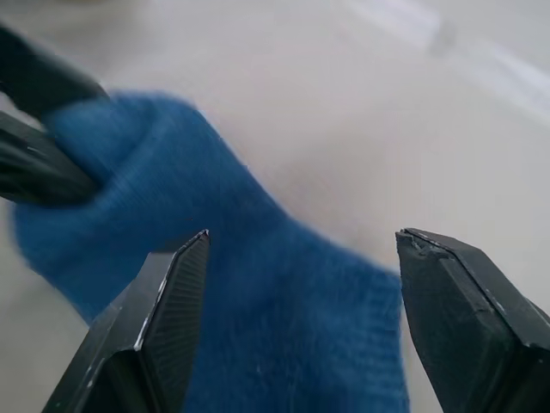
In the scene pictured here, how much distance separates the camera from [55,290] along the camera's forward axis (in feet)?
0.40

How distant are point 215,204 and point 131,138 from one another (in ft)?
0.12

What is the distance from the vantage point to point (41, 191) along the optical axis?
0.369 ft

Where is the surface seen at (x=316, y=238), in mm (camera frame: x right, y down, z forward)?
(18, 12, 130)

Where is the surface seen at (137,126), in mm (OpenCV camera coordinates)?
(-48, -29, 122)

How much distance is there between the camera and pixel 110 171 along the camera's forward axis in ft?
0.39

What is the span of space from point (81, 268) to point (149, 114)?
0.192 feet

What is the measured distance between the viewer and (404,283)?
92 millimetres

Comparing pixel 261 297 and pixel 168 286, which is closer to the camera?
pixel 168 286

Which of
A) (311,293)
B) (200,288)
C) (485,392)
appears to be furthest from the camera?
(311,293)

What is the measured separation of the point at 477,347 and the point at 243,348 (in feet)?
0.23

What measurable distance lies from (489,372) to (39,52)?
167 mm

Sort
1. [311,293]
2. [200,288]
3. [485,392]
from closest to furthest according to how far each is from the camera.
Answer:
1. [485,392]
2. [200,288]
3. [311,293]

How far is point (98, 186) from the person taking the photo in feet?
0.39

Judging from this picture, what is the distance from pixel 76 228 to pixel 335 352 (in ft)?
0.31

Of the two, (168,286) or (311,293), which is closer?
(168,286)

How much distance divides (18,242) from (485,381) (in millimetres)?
133

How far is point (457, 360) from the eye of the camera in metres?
0.07

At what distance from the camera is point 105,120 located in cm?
12.1

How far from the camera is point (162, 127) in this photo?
0.12 m

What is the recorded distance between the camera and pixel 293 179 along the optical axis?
15.9 cm

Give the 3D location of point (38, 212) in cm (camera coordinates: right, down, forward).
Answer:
(-7.9, 0.2, 11.4)
